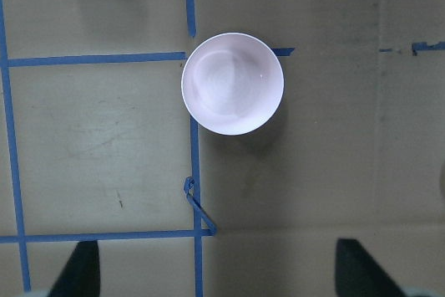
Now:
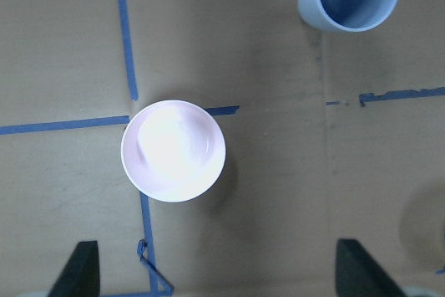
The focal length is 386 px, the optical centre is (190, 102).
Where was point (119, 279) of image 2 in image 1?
[164, 215]
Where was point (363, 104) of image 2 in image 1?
[415, 53]
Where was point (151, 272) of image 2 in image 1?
[196, 210]
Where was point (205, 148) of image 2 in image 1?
[260, 87]
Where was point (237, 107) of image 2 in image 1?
[292, 49]
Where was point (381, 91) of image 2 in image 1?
[433, 41]
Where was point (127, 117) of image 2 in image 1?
[183, 53]
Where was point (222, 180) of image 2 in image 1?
[275, 119]
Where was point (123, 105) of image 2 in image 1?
[180, 41]
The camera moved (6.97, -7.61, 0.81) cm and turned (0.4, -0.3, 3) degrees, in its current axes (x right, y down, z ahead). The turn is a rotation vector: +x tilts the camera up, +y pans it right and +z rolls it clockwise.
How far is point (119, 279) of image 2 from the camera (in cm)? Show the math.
Match in image 1: (164, 215)
Lens distortion: small
Corrected for the turn = (164, 215) rotated by (-0.4, 0.3, -3) degrees = (172, 219)
Shift in y = 219 − 279 = -60 px
Pixels from centre = 219 − 102 = 117 px
Depth = (focal length × move down − pixels from centre × move ahead) / shift = (386 × (-7.61) − 117 × 0.81) / (-60) = (-2937.46 − 94.77) / (-60) = -3032.23 / (-60) = 50.5 cm
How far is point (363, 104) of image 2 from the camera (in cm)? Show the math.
Match in image 1: (415, 53)
Lens distortion: small
Corrected for the turn = (415, 53) rotated by (-0.4, 0.3, -3) degrees = (415, 44)
Shift in y = 44 − 104 = -60 px
Pixels from centre = 44 − 102 = -58 px
Depth = (focal length × move down − pixels from centre × move ahead) / shift = (386 × (-7.61) − (-58) × 0.81) / (-60) = (-2937.46 − (-46.98)) / (-60) = -2890.48 / (-60) = 48.2 cm
